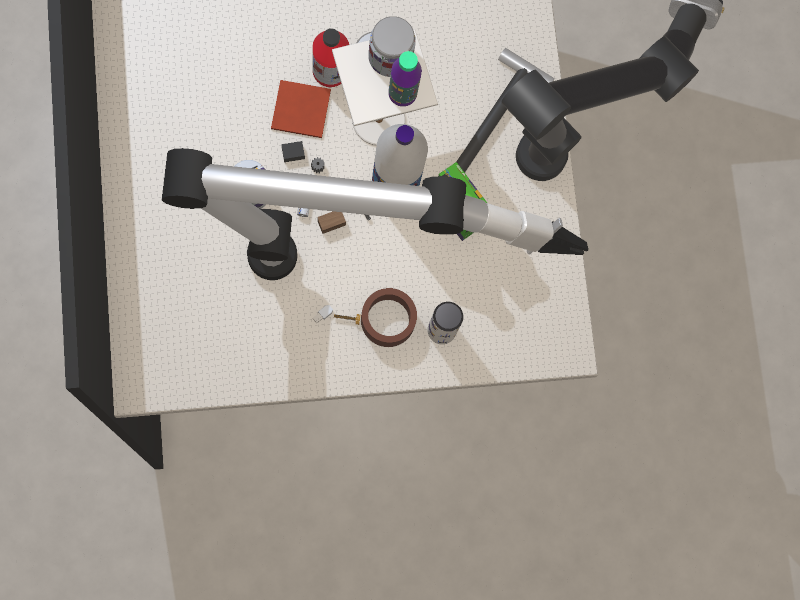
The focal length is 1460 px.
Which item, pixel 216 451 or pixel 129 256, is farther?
pixel 216 451

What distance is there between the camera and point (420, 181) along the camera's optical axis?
8.604 ft

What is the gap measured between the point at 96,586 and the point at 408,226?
127.2 centimetres

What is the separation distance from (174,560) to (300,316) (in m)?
1.01

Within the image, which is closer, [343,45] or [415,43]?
[415,43]

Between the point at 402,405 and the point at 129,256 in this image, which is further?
the point at 402,405

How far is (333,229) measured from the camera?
2.68 metres

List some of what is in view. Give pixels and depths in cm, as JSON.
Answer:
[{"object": "bottle", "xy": [405, 79], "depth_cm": 238.3}]

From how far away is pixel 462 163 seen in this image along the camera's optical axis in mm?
2698

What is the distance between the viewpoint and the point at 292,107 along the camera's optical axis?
2719 millimetres

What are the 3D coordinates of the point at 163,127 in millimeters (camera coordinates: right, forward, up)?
(-439, 2705, 320)

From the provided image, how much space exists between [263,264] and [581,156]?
1287 millimetres

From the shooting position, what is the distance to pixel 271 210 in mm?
2489

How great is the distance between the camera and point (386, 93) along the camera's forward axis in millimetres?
2500

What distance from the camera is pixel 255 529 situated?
342.2 cm

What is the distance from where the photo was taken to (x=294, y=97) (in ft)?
8.94

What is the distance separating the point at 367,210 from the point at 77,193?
48.0 centimetres

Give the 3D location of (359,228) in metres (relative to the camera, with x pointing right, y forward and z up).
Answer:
(-0.075, 2.686, 0.132)
